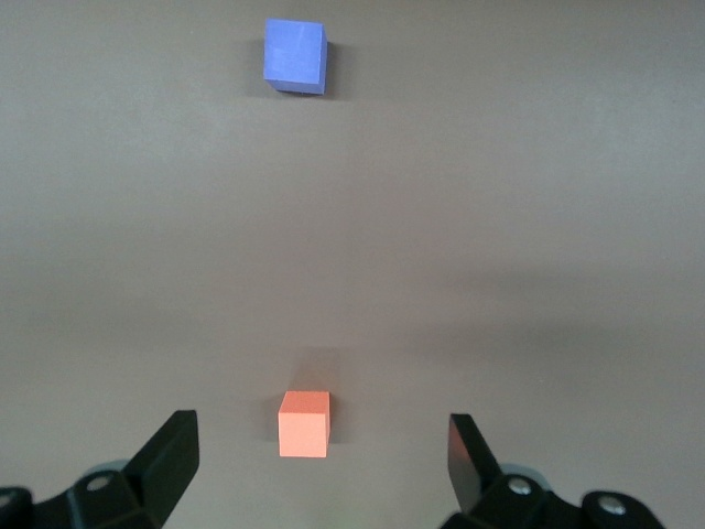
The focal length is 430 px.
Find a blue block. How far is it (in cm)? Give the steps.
Position in the image: (294, 43)
Edges: (293, 91), (297, 21)
Apparent size = √((297 − 293)² + (91 − 21)²) = 70 px
True size ≈ 7.1 cm
Depth = focal length × true size / apparent size = 430 × 7.1 / 70 = 43.6 cm
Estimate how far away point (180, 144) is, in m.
0.525
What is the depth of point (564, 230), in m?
0.541
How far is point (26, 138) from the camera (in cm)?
52.5
